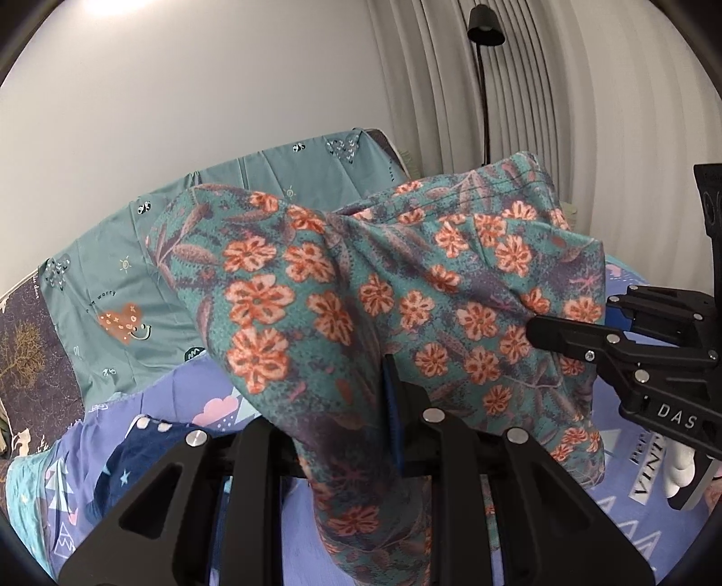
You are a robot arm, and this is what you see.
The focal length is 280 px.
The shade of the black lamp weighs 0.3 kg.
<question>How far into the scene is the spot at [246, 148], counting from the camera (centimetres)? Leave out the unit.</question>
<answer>93.8</answer>
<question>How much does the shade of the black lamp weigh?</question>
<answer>It weighs 0.3 kg.</answer>
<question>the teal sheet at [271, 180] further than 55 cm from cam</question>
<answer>Yes.</answer>
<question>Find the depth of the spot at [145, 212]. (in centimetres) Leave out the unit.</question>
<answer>70.7</answer>
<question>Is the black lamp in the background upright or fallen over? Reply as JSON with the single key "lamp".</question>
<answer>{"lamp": "upright"}</answer>
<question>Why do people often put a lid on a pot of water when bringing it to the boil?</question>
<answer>The lid keeps heat in, so the water boils sooner.</answer>
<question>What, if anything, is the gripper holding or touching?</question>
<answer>The gripper is holding a teal cloth with orange flowers on it.</answer>
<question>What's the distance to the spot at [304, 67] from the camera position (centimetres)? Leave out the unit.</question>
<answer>95.3</answer>
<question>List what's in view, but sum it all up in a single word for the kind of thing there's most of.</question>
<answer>Fabrics</answer>
